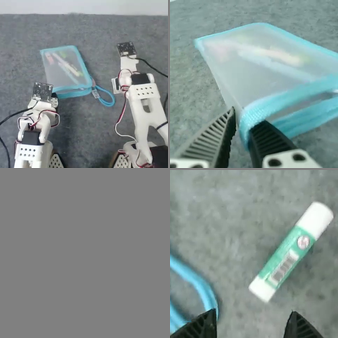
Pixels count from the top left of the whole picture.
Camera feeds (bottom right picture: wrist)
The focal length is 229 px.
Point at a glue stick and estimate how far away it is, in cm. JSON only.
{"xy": [290, 251], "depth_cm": 18.2}
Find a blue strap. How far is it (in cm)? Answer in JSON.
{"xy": [179, 294], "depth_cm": 19.4}
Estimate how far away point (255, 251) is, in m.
0.192
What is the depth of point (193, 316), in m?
0.195
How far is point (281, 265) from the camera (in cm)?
18.3
